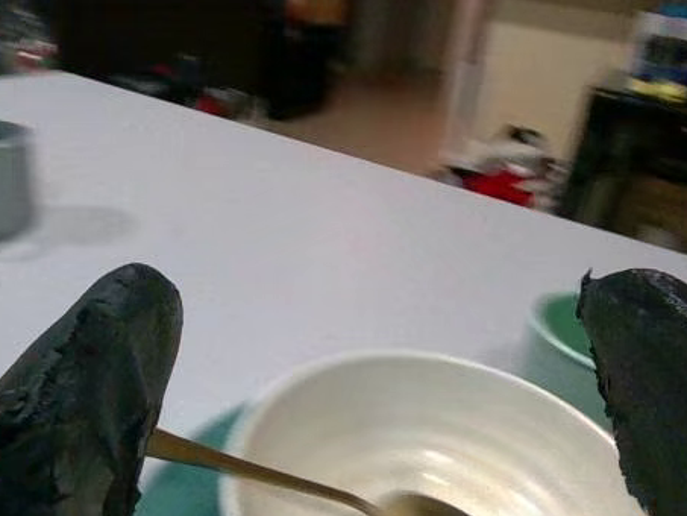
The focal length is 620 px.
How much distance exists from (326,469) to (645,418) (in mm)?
197

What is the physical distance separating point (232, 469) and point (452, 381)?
0.375 ft

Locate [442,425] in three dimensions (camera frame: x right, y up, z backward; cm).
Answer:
(4.5, -7.6, -27.9)

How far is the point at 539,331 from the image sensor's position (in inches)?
11.88

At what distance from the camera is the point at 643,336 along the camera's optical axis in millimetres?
78

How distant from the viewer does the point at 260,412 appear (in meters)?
0.239

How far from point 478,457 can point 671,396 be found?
8.36 inches

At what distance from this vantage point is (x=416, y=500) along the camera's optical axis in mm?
263

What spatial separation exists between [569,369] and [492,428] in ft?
0.162

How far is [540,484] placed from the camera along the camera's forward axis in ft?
0.856

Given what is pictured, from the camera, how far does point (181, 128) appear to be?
84.5 cm

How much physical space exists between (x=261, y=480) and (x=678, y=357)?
16.6 cm

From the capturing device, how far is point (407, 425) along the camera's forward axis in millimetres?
278

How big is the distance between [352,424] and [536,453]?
0.080 meters

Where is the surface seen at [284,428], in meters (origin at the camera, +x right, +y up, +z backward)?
(-0.024, -0.069, -0.249)

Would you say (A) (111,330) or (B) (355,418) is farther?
(B) (355,418)

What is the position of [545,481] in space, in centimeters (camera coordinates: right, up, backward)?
(8.5, -9.4, -26.1)

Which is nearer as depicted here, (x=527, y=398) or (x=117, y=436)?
(x=117, y=436)

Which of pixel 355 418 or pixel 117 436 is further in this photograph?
pixel 355 418

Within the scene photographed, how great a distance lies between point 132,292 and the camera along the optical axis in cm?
8.1

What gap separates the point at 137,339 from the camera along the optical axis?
7.6cm
